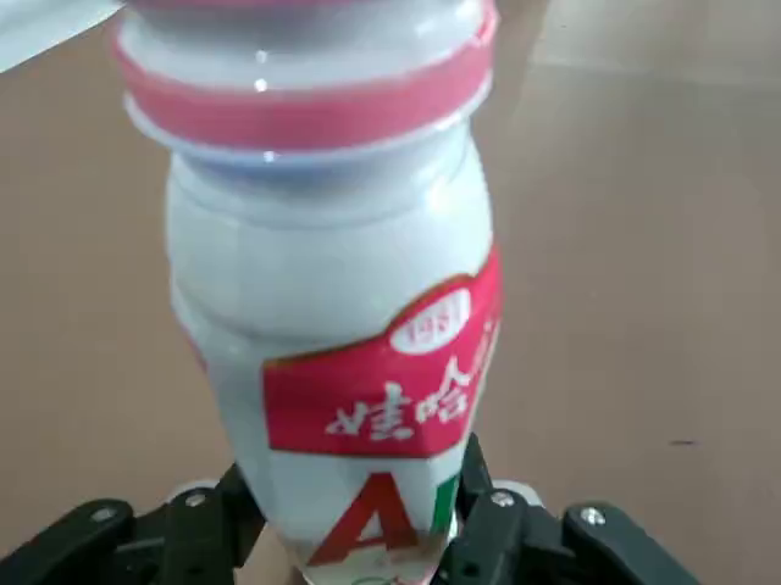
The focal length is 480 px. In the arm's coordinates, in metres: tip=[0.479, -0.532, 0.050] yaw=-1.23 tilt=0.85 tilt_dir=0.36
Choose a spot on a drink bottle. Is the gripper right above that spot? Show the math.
Drink bottle: at (336, 305)
Spot straight below the gripper: (378, 504)
Error right in the picture ~ 0.006 m (measured parallel to the ground, though from here the point appears left of the landing spot)
Error up in the picture ~ -0.028 m (measured parallel to the ground, though from here the point appears above the landing spot)
Picture right, in the arm's axes = (cos(yaw), sin(yaw)) = (cos(-1.23), sin(-1.23)) = (0.334, -0.942)
Picture up, in the arm's axes = (-sin(yaw), cos(yaw)) = (0.942, 0.334)
Move = error right * picture right + error up * picture up = 0.006 * (0.334, -0.942) + (-0.028) * (0.942, 0.334) = (-0.024, -0.015) m
New position = tip + move = (0.479, -0.532) + (-0.024, -0.015) = (0.455, -0.547) m
Distance to move = sqrt((-0.024)**2 + (-0.015)**2) = 0.028 m
Lined up (within 0.02 m)? 0.028 >= 0.02, so no
